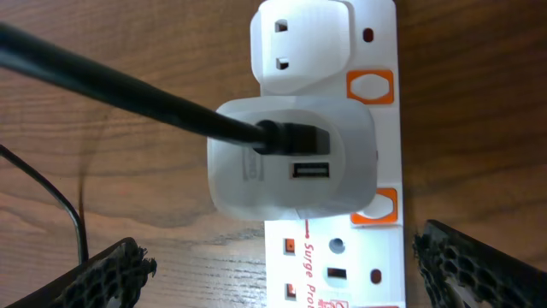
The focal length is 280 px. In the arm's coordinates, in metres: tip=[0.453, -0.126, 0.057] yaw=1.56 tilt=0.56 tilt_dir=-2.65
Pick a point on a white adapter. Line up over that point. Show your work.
White adapter: pixel (268, 187)
Going straight down, the gripper lands at: (295, 229)
Offset right in the picture: about -0.003 m
Offset up in the picture: about 0.022 m
Picture right, in the arm's axes = (cos(yaw), sin(yaw)) = (cos(1.56), sin(1.56)) = (0.011, 1.000)
Picture up, in the arm's axes = (-sin(yaw), cos(yaw)) = (-1.000, 0.011)
Move = offset right * picture right + offset up * picture up = -0.003 * (0.011, 1.000) + 0.022 * (-1.000, 0.011) = (-0.022, -0.003) m
Target = tip + move = (0.453, -0.126) + (-0.022, -0.003) = (0.431, -0.129) m
Length of the move = sqrt((-0.022)^2 + (-0.003)^2) = 0.022 m
Lined up to begin with (within 0.02 m)? 0.022 >= 0.02, so no
